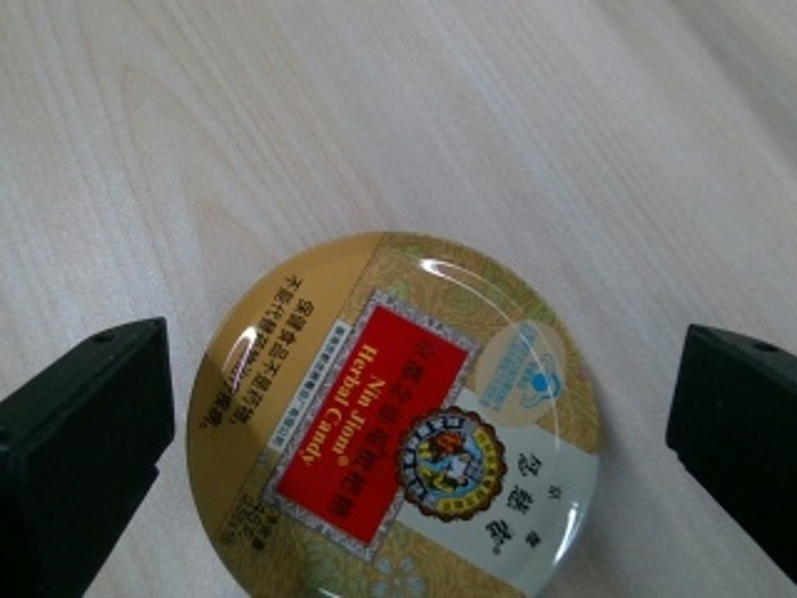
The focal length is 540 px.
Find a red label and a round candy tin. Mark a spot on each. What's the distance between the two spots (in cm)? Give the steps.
Red label: at (397, 377), depth: about 9.3 cm
Round candy tin: at (394, 417), depth: about 9.2 cm
Offset across the image: about 0.7 cm
Depth offset = 9.3 - 9.2 = 0.1 cm
Total distance = sqrt(offset across the image^2 + depth offset^2) = sqrt(0.7^2 + 0.1^2) = 0.7 cm
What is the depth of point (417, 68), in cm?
13.0
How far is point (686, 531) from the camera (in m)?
0.109
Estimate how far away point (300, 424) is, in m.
0.092
